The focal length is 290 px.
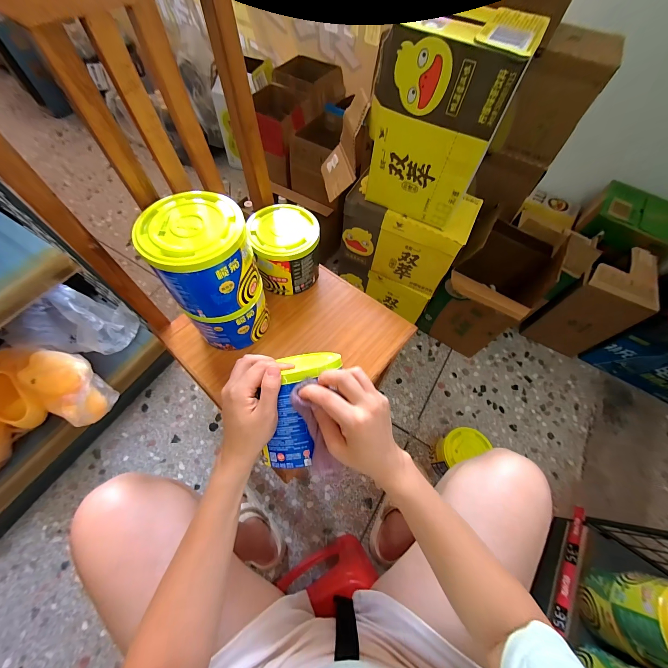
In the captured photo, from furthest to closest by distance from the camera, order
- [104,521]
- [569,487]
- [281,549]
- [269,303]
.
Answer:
1. [569,487]
2. [281,549]
3. [269,303]
4. [104,521]

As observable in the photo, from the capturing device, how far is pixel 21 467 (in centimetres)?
65.7

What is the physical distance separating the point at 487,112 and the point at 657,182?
914mm

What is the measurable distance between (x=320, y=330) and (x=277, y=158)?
71.4cm

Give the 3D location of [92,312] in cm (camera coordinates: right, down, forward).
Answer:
(-62.8, -5.6, 75.0)

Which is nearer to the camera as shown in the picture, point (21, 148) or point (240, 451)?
point (240, 451)

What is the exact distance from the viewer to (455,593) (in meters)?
0.308

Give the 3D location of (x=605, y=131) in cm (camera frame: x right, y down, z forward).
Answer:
(99.2, -73.8, 105.4)

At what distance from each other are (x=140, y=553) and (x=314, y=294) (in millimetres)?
485

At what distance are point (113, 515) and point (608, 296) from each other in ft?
3.804

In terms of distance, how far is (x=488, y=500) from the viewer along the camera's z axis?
418mm

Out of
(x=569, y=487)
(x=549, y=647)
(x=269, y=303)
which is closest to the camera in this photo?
(x=549, y=647)

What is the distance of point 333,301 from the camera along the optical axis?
23.77 inches

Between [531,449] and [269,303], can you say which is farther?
[531,449]

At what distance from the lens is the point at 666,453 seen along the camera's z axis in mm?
948

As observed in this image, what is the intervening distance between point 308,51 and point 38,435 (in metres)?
1.540

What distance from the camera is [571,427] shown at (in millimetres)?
939

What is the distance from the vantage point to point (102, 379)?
2.383 feet

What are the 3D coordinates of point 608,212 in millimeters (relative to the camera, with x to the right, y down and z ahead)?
(852, -376, 897)

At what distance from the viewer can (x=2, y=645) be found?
62.4cm

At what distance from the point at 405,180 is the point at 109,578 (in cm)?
82.2

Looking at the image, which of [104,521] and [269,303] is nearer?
[104,521]

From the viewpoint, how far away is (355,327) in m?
0.574
